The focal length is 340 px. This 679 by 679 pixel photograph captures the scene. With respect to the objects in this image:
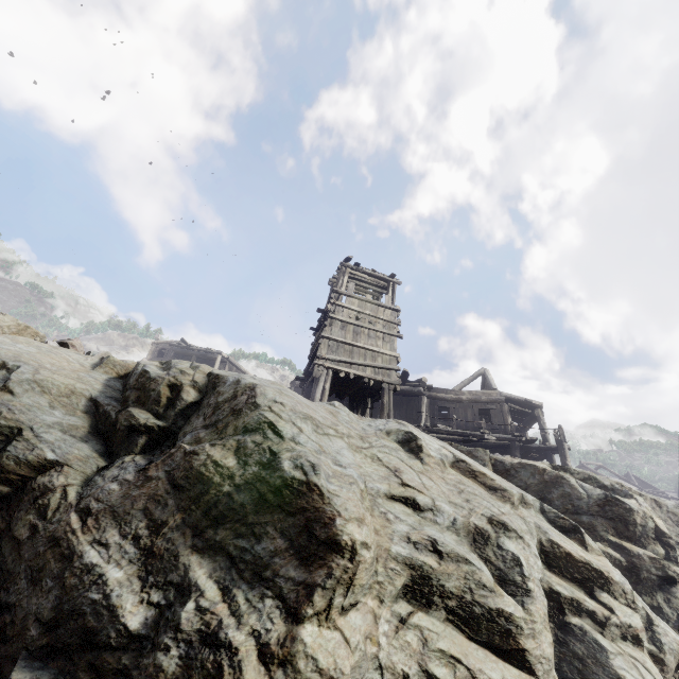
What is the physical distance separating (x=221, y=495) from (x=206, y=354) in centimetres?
3070

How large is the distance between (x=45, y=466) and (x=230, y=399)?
2489 mm

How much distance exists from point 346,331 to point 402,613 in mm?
11948

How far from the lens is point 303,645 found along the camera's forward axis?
275 centimetres

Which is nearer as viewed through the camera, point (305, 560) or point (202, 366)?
point (305, 560)

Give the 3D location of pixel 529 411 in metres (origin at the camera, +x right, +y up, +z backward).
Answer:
(12.28, -4.62, -21.89)

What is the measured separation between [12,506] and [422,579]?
5.15 metres

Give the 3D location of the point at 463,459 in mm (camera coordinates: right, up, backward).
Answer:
(2325, -2265, -6387)

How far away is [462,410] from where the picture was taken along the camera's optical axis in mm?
21531

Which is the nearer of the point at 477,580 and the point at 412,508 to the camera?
the point at 477,580

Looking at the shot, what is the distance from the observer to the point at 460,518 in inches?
193

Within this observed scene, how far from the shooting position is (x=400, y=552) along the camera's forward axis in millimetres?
4008

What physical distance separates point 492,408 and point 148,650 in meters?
21.3

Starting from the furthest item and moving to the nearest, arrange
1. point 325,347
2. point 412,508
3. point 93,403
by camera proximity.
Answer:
point 325,347, point 93,403, point 412,508

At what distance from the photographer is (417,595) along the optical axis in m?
3.91

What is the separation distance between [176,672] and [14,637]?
2.02m

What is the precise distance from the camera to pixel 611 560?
718cm

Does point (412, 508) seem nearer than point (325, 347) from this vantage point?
Yes

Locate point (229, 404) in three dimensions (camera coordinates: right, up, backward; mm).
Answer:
(-1540, -915, -4762)

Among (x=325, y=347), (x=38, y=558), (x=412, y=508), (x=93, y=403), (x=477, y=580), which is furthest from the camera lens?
(x=325, y=347)

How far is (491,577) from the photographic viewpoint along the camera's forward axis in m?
4.36

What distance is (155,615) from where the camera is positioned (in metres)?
3.09

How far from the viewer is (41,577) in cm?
348
